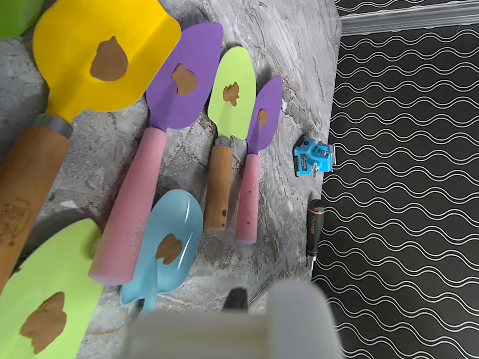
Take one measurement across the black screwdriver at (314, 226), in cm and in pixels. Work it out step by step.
Physical size ≈ 15.4 cm
Edge pixels: (312, 269), (316, 199)
Size in pixels = sqrt((316 - 312)^2 + (269 - 199)^2) = 70 px
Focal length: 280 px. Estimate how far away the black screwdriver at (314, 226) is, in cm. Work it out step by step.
Distance from the camera = focal length * physical size / size in pixels = 280 * 15.4 / 70 = 61.6 cm
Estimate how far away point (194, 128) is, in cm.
26.9
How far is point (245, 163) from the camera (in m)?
0.359
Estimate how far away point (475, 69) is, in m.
0.642
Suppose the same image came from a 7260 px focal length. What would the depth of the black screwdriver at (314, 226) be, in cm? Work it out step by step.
Distance from the camera = focal length * physical size / size in pixels = 7260 * 15.4 / 70 = 1597.2 cm
